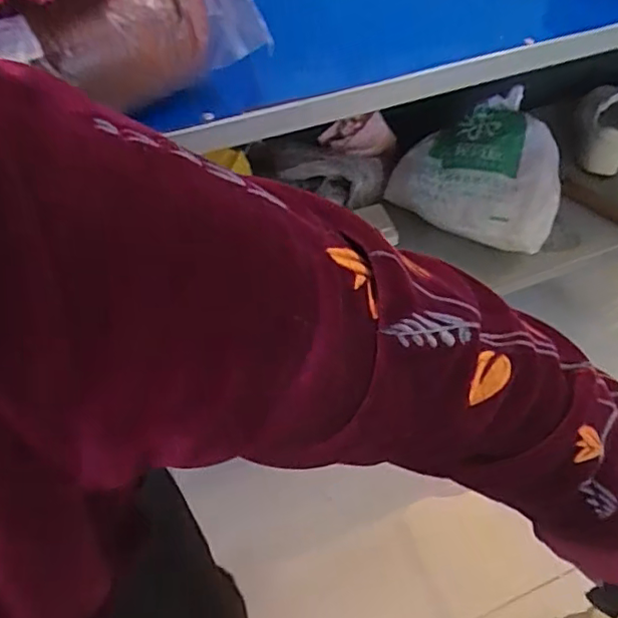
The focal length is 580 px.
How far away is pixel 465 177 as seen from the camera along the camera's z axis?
972mm

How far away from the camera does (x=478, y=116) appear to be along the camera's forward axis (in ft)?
3.25

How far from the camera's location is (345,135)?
43.33 inches

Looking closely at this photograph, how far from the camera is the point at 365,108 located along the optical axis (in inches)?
22.21

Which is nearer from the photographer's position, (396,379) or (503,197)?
(396,379)

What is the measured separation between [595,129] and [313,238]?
119.0cm

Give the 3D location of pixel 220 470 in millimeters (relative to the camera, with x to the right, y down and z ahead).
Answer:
(-188, 341, 1221)

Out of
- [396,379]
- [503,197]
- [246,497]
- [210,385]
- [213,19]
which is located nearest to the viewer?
[210,385]

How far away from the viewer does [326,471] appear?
1.26m

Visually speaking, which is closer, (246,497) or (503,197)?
(503,197)

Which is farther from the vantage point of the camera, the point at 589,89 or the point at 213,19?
the point at 589,89

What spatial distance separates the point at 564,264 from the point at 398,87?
2.110 ft

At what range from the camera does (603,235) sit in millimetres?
1107

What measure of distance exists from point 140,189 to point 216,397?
6.6 cm

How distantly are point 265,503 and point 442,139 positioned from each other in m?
0.83

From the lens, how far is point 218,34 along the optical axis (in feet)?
1.62

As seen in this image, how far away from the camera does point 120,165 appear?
0.436ft

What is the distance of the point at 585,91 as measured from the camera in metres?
1.29

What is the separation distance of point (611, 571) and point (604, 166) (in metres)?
1.07

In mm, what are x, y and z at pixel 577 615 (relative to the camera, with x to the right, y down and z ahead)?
(477, 545, 1025)

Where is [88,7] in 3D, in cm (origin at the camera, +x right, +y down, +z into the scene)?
(-16.4, -22.4, 43.0)

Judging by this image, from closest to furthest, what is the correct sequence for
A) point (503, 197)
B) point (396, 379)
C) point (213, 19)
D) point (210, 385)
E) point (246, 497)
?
point (210, 385), point (396, 379), point (213, 19), point (503, 197), point (246, 497)

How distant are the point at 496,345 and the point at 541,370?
0.03 metres
